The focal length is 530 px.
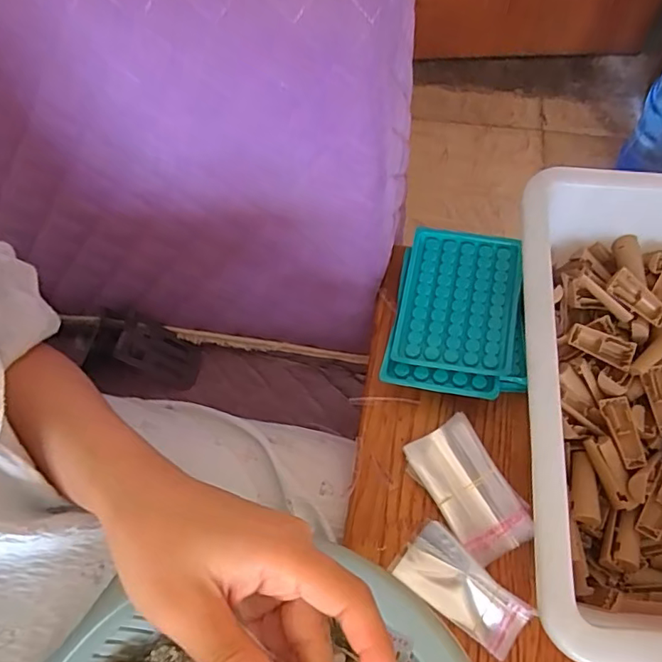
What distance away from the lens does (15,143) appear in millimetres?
427

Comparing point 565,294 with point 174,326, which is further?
point 174,326

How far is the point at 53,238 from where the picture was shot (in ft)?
1.615

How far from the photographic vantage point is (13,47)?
1.227ft

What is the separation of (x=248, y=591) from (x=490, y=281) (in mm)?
320

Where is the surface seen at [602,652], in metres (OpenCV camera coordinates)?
(0.134, 0.159, 0.229)

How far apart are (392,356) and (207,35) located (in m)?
0.233

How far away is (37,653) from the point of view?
262 mm

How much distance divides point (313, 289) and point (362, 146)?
150 mm

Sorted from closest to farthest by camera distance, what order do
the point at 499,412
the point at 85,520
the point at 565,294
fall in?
the point at 85,520
the point at 565,294
the point at 499,412

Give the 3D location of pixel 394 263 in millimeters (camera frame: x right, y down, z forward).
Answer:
(64, -61, 505)

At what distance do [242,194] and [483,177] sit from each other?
94.9 cm

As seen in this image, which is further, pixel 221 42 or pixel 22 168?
pixel 22 168

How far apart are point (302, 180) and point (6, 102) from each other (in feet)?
0.637

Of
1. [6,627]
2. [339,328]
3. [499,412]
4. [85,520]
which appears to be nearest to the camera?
[6,627]

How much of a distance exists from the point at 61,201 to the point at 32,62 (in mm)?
107

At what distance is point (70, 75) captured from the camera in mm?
378

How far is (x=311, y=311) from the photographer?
1.678 feet

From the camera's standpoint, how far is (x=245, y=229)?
1.459 ft

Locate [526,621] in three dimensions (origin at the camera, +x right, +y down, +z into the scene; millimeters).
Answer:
(139, 206, 338)

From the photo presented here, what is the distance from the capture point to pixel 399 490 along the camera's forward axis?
0.398 metres

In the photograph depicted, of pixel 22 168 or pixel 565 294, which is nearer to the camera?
pixel 565 294

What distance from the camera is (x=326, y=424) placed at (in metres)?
0.530
